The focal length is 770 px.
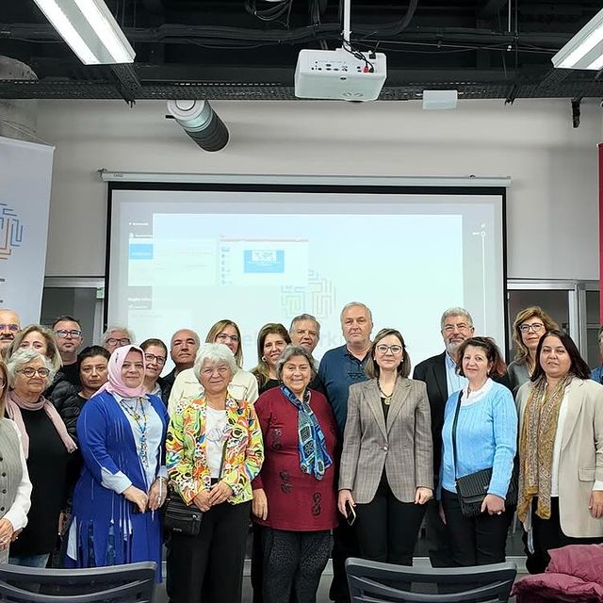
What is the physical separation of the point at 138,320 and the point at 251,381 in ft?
7.76

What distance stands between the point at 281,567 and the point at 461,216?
3.50 meters

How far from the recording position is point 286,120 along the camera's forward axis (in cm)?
626

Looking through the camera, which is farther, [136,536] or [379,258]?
[379,258]

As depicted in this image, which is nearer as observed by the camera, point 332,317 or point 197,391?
point 197,391

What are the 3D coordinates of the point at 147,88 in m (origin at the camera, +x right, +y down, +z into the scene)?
(-1.03, -1.42, 5.16)

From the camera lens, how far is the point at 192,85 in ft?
16.8

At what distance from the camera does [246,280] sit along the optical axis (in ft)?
20.0

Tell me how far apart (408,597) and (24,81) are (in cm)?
440

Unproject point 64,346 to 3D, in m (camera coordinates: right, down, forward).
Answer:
(-1.29, 0.24, 4.21)

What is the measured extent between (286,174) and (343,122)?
0.63 m

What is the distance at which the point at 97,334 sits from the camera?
613 cm

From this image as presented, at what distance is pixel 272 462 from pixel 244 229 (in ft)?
9.44

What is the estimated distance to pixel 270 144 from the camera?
20.4 ft

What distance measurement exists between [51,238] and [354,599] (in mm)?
4767

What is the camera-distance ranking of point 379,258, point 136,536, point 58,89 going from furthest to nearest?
point 379,258, point 58,89, point 136,536

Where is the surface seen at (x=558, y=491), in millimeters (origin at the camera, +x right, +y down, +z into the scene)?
(1168, 864, 3516)

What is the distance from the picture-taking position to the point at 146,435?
340cm

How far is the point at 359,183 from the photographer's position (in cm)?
615

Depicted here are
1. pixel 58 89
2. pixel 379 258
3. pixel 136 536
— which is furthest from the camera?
pixel 379 258

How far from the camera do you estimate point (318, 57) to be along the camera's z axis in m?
3.76

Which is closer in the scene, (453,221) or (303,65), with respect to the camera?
(303,65)

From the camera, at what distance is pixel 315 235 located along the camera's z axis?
614 centimetres
